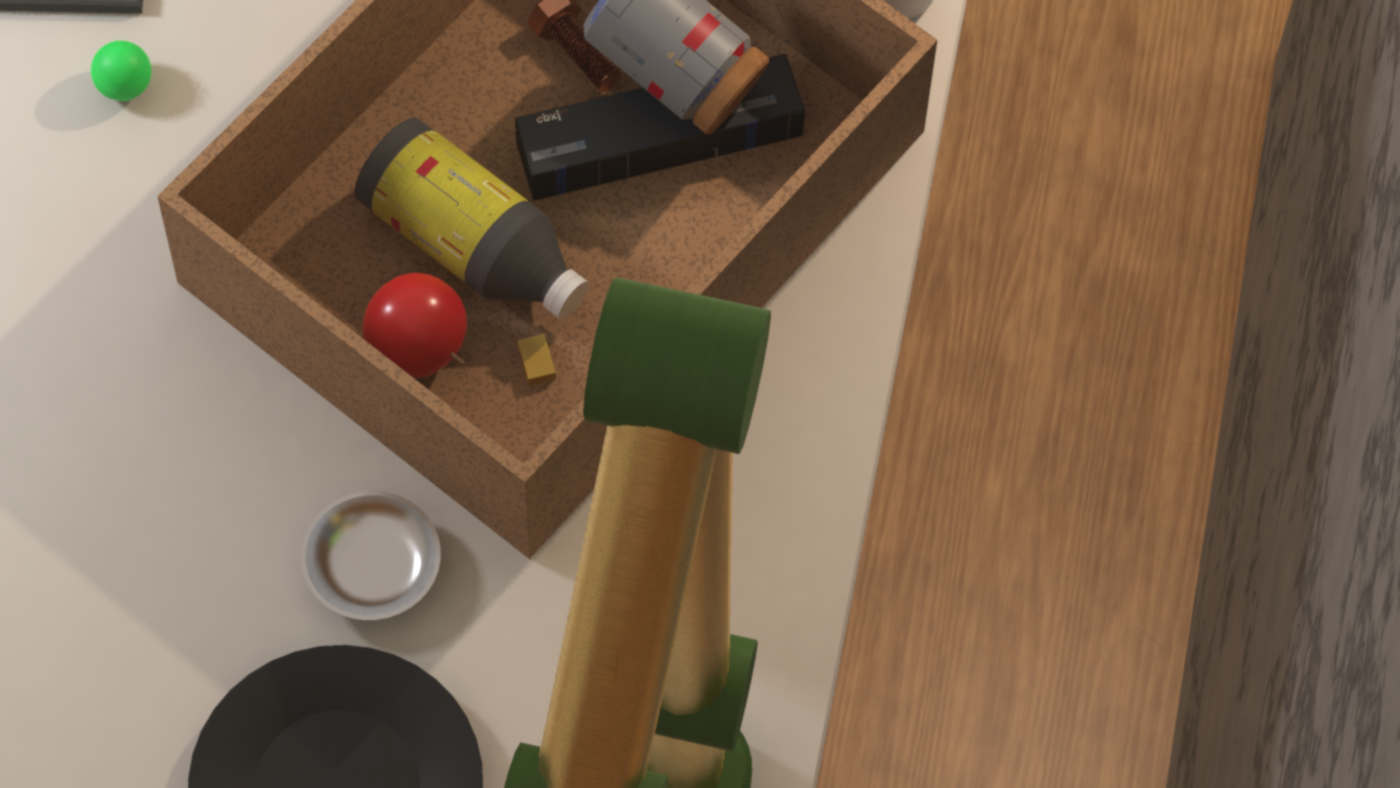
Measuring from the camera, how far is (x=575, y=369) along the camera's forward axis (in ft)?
8.097

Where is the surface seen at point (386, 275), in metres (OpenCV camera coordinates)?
(-0.203, -0.077, 2.494)

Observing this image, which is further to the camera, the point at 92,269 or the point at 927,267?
the point at 927,267

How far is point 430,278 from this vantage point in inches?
95.70

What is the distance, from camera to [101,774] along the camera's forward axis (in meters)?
2.350

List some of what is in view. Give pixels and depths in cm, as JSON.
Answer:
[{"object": "jar", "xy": [679, 54], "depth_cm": 244.6}, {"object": "bolt", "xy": [573, 40], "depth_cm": 254.3}]

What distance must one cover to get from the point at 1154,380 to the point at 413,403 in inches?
51.66

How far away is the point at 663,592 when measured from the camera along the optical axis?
1.725 metres

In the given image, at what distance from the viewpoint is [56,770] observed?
2351 mm

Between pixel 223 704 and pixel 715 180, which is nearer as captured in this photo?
pixel 223 704

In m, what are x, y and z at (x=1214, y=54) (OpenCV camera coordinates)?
(0.488, -0.322, 3.660)

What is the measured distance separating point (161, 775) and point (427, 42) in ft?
1.745

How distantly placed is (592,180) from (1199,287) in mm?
1168

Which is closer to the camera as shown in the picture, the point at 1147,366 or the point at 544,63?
the point at 544,63

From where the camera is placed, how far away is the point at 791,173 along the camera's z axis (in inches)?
99.64

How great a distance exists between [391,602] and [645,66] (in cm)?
37.8

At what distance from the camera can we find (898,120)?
2482 millimetres

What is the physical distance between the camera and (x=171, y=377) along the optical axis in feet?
8.083
